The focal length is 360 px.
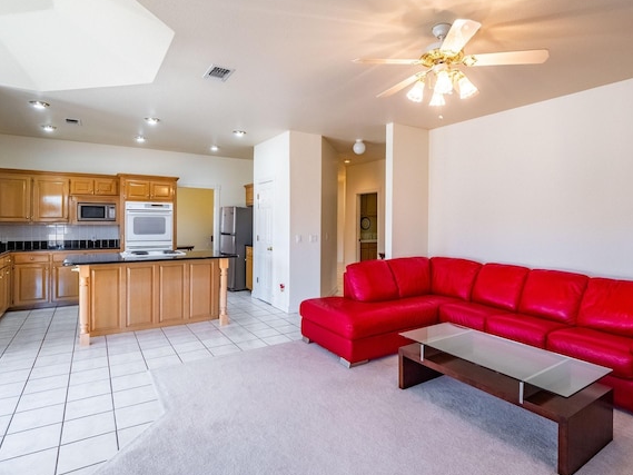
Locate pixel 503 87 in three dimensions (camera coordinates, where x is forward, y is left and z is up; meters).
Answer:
(3.45, -1.82, 1.46)

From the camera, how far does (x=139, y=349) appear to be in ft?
12.2

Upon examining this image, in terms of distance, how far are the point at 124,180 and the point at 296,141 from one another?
9.73ft

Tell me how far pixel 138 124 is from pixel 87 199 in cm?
179

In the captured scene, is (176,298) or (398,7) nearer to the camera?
(398,7)

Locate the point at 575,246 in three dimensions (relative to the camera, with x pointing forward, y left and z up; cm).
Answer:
(369, -269, -9)

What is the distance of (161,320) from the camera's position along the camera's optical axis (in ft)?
14.5

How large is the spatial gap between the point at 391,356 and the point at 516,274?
63.0 inches

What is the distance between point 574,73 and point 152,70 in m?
3.71

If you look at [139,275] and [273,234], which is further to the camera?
[273,234]

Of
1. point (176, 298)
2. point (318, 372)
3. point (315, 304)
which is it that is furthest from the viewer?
point (176, 298)

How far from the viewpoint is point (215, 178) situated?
714 cm

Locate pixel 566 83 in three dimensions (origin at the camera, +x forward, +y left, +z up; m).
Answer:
(3.34, -2.37, 1.45)

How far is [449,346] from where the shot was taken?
2.72 m

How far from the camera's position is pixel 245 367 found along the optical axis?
3.25m

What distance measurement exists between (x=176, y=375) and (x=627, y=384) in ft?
11.1

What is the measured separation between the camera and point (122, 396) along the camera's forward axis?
108 inches

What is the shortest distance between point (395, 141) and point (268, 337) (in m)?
2.99

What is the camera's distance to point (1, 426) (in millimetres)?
2321

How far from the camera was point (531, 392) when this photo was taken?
7.11 ft

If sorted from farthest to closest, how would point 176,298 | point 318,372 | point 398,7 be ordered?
1. point 176,298
2. point 318,372
3. point 398,7

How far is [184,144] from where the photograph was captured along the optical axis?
605 centimetres

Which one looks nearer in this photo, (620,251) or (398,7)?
(398,7)
